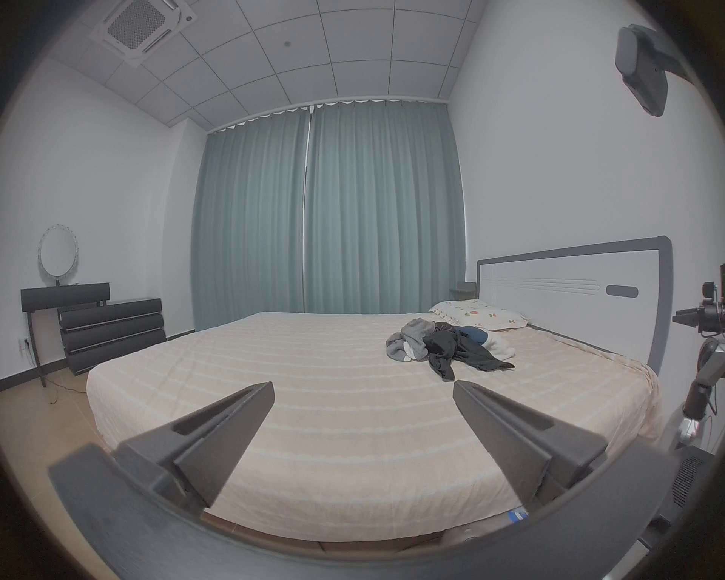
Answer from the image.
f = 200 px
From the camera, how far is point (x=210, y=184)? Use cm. 199.3 centimetres
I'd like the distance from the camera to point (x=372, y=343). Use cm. 90.2 centimetres
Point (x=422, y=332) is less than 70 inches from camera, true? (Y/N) Y
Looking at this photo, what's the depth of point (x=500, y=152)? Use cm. 108.6 centimetres
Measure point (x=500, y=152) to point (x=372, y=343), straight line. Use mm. 1631 millimetres
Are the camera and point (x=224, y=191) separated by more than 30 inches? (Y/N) Y
